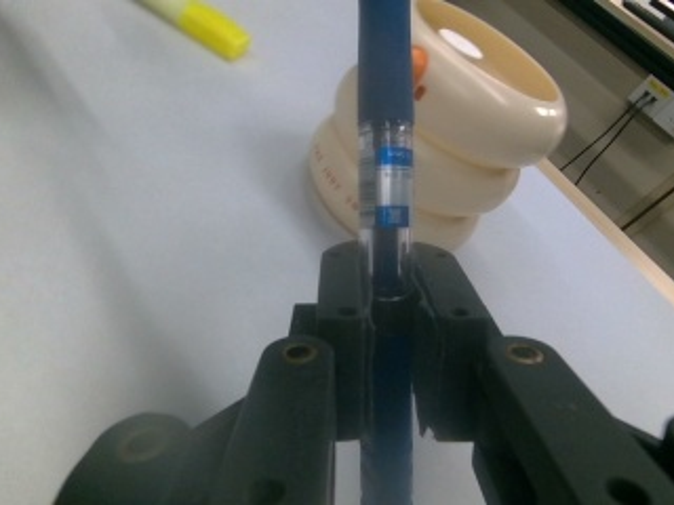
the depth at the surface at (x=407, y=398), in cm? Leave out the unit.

8.7

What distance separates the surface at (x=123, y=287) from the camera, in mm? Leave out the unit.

164

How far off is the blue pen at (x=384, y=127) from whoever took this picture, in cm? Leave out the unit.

7.7

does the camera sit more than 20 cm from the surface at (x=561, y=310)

yes

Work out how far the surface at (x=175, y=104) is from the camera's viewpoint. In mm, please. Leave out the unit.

241

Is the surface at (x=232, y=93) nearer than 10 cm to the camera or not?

no

